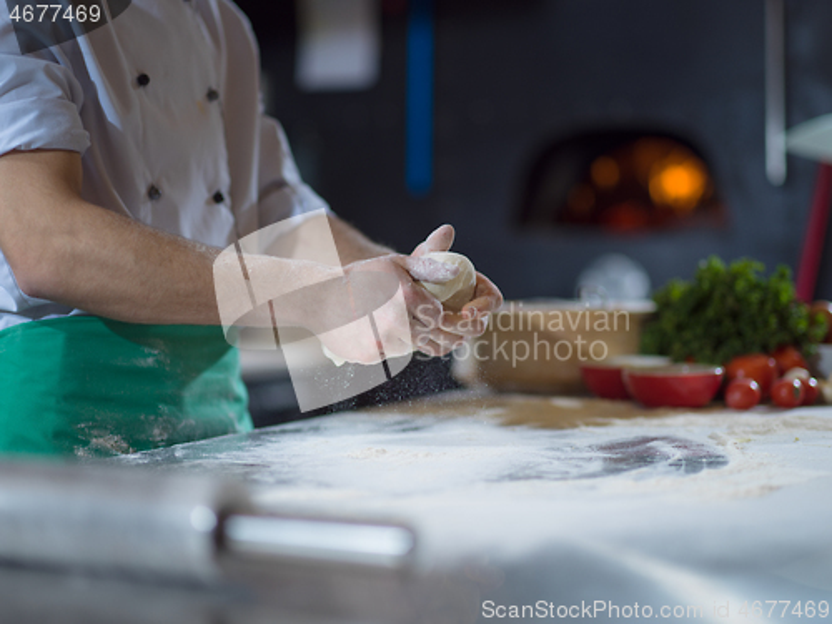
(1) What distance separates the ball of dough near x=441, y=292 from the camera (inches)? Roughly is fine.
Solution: 48 inches
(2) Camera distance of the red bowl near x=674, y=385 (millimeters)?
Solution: 1432 millimeters
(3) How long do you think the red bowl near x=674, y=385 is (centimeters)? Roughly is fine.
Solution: 12 centimeters
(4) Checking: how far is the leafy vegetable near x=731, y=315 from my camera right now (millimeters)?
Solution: 1581 millimeters
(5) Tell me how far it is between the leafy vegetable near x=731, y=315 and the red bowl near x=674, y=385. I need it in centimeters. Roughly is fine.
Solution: 21 centimeters
